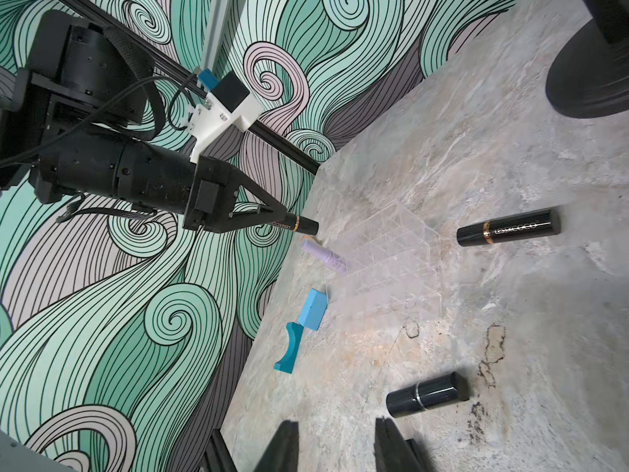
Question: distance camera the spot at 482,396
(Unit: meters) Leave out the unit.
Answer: 0.189

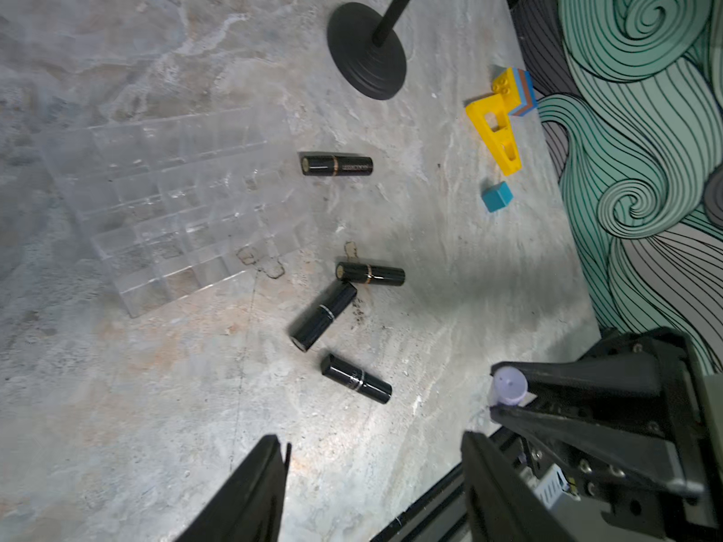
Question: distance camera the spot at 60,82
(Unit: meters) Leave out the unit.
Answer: 0.234

